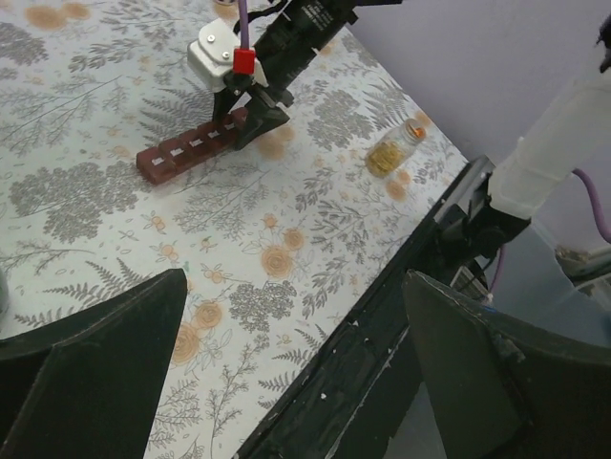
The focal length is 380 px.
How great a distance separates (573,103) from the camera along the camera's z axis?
353 mm

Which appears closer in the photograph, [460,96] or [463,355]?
[463,355]

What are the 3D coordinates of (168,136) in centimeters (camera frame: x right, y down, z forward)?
(-16.0, -11.9, 46.2)

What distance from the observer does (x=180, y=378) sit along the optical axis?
35.7 centimetres

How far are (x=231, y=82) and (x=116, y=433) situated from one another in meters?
0.305

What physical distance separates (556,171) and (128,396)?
0.465 meters

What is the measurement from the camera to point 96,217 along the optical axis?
15.10 inches

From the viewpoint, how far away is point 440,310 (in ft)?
0.363

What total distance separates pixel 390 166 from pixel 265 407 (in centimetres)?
39.0

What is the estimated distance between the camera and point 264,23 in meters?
0.638

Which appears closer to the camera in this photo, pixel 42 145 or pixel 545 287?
pixel 42 145

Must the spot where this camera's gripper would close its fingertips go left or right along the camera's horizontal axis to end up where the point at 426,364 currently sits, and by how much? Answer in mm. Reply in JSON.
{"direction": "right", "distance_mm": 43}

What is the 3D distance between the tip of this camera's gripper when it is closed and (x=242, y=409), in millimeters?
276

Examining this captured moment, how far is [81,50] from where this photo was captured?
18.01 inches

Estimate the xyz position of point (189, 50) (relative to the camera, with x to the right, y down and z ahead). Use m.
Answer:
(-0.094, -0.158, 0.322)

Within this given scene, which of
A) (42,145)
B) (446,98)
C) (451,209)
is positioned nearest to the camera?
(42,145)

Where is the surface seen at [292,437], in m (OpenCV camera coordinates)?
(-0.005, 0.208, 0.380)

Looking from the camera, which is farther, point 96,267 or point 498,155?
point 498,155

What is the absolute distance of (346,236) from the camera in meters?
0.521

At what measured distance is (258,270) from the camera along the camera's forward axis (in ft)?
1.445

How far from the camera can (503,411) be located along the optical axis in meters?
0.077

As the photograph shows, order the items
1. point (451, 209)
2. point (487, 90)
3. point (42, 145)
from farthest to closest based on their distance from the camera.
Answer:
1. point (487, 90)
2. point (451, 209)
3. point (42, 145)

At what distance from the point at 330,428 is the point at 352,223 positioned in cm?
26.6

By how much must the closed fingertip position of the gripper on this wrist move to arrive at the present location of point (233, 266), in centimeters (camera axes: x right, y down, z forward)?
(-7.2, 2.0, 28.0)

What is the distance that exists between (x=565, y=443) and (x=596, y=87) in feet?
1.270

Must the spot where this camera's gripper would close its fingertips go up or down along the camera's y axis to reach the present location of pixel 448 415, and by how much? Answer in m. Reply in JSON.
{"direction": "down", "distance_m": 0.033}

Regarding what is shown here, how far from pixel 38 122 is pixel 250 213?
0.817ft
